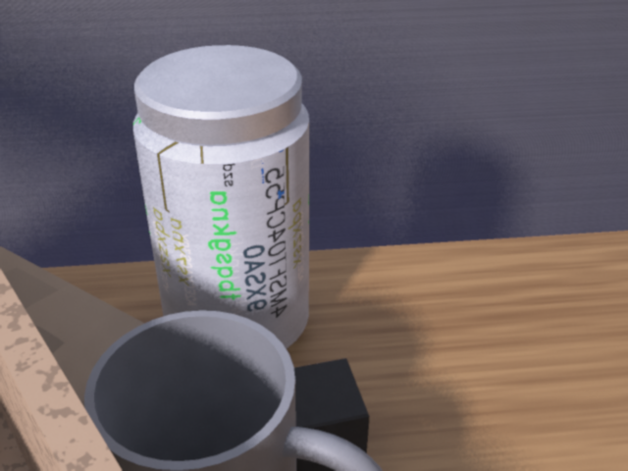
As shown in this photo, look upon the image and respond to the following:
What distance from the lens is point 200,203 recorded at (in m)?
0.29

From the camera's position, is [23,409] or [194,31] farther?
[194,31]

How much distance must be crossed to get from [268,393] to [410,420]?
92 millimetres

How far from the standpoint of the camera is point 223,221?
0.984 ft

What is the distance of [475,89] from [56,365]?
667 mm

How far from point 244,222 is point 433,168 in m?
0.57

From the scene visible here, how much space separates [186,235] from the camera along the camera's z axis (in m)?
0.31

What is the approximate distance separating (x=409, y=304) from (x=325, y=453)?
178mm

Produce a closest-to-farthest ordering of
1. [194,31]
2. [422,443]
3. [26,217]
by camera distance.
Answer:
[422,443] < [194,31] < [26,217]

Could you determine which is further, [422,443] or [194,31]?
[194,31]

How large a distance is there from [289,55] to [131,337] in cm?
53.7

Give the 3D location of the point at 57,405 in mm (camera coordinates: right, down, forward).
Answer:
(-66, 44, 185)

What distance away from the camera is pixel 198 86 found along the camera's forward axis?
0.961 ft

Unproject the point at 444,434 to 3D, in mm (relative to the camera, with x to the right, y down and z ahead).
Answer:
(59, 89, 327)

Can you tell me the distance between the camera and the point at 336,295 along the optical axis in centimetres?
40.1

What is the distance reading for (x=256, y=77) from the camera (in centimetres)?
30.1

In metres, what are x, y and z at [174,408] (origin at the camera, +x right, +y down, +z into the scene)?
(-0.055, 0.068, 0.284)

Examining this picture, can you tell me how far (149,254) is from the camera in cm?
87.0

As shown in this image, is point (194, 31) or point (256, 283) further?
point (194, 31)

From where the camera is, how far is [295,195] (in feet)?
1.03

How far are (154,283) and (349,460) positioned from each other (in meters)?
0.21

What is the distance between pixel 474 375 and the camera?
1.164 feet

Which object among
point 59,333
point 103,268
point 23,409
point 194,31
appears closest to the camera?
point 23,409
